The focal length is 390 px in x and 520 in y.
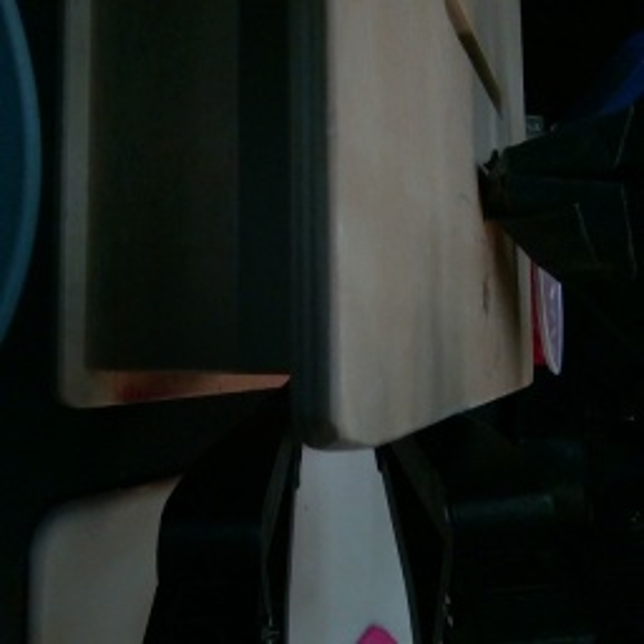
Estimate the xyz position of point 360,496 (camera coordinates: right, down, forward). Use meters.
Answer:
(0.019, 0.067, 0.208)

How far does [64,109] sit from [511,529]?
0.414 feet

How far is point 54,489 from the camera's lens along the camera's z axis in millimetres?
101

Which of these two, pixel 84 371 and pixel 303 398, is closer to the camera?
pixel 303 398

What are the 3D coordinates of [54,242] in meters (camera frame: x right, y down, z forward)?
(-0.069, -0.016, 0.099)

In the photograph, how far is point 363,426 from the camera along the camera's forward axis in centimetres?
6.0

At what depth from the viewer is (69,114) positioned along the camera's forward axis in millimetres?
99

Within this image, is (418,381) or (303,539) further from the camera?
(303,539)

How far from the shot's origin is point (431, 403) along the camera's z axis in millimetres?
80

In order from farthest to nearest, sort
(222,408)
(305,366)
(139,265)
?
1. (222,408)
2. (139,265)
3. (305,366)

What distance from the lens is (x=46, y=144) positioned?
0.099m

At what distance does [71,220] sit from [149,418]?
0.158ft

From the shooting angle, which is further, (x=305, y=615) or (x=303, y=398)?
(x=305, y=615)

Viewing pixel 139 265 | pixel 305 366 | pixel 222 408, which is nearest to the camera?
pixel 305 366

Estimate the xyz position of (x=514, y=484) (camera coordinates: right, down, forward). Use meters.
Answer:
(0.036, 0.022, 0.074)

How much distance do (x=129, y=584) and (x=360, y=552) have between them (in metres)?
0.123

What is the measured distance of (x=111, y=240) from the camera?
98 millimetres

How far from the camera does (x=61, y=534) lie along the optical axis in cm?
10.2

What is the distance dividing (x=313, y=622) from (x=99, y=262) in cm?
14.2

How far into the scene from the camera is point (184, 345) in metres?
0.085

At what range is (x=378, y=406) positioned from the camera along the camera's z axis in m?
0.064

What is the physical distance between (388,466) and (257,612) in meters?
0.062

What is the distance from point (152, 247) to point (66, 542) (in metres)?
0.064
